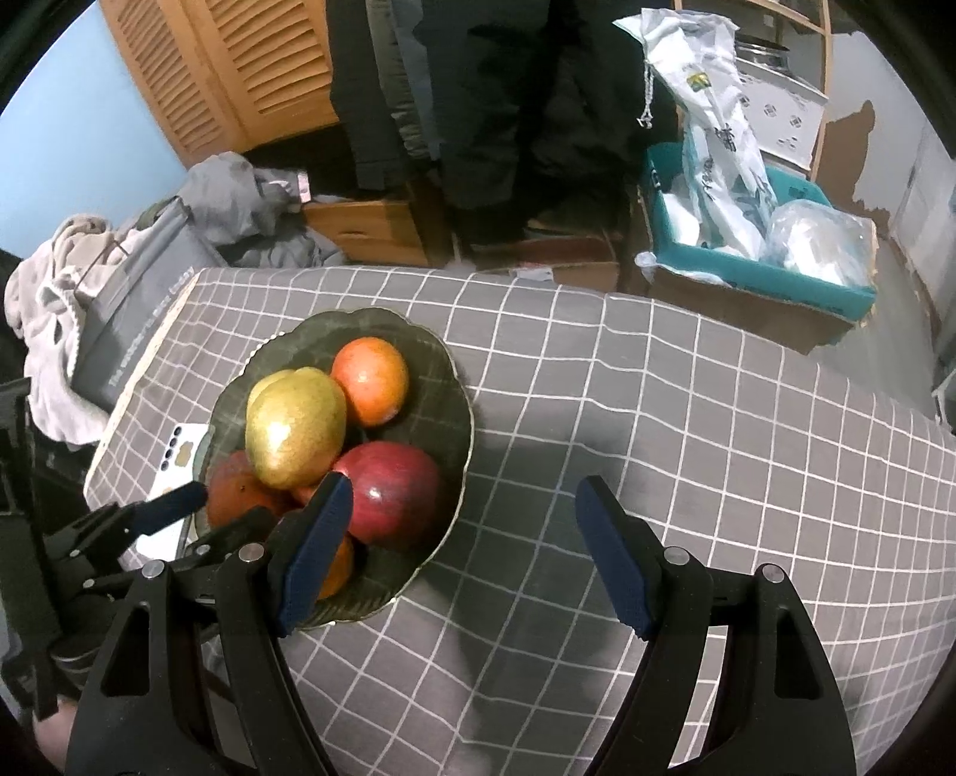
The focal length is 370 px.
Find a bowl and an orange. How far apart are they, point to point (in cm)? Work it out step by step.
Bowl: pixel (436, 421), depth ≈ 27.3 cm
Orange: pixel (370, 370), depth ≈ 24.5 cm
Difference across the image ≈ 5.7 cm
Depth difference = 27.3 - 24.5 = 2.8 cm
Total distance = √(difference across the image² + depth difference²) = √(5.7² + 2.8²) = 6.4 cm
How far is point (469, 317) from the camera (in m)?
0.30
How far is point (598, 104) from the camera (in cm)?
36.2
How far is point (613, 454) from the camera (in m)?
0.21
